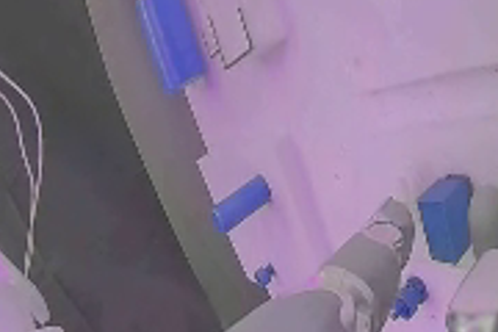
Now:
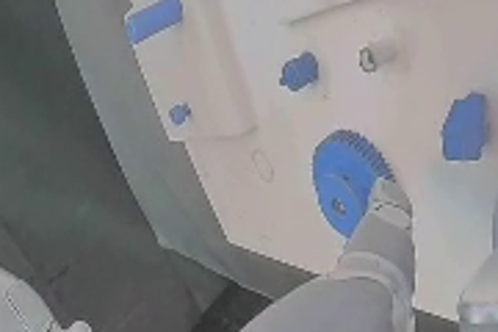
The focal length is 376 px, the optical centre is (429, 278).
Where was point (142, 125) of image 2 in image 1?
[214, 244]
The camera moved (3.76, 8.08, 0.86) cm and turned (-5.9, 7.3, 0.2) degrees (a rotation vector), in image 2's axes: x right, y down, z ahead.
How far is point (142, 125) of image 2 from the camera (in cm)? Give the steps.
Match in image 1: (214, 244)
Lens distortion: too large to triangulate
Depth by eye ≈ 39.3 cm
